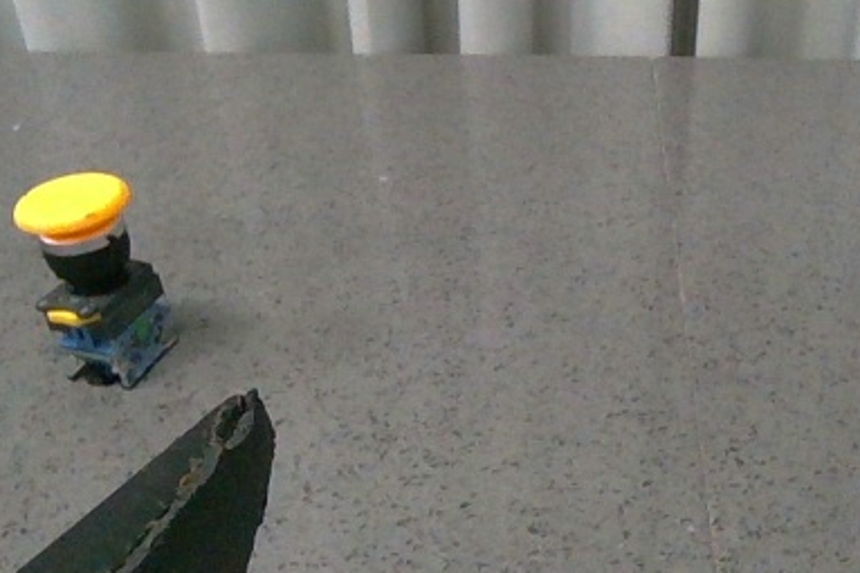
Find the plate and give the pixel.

I don't see any plate in this image.

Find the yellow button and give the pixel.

(95,279)

